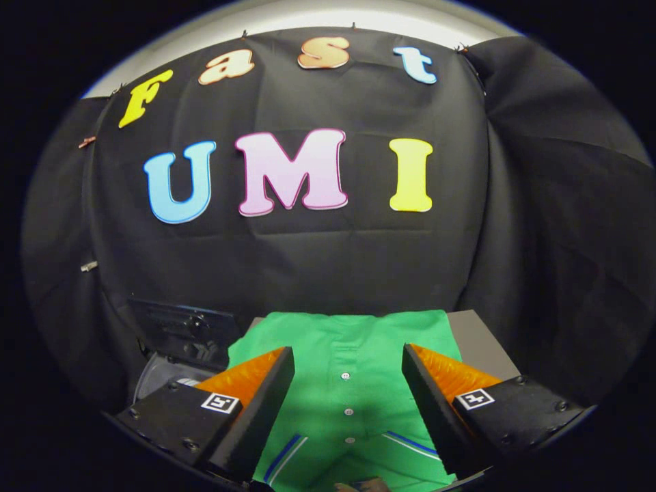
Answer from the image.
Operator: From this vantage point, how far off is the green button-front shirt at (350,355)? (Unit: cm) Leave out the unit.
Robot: 24.1
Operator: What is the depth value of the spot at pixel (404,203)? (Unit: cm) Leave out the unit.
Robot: 73.5
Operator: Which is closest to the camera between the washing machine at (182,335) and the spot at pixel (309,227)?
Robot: washing machine at (182,335)
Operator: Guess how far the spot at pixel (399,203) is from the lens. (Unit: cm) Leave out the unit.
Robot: 73.4
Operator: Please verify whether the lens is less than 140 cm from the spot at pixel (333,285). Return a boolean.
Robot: True
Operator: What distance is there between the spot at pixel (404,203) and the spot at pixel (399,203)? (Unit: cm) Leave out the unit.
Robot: 2.1
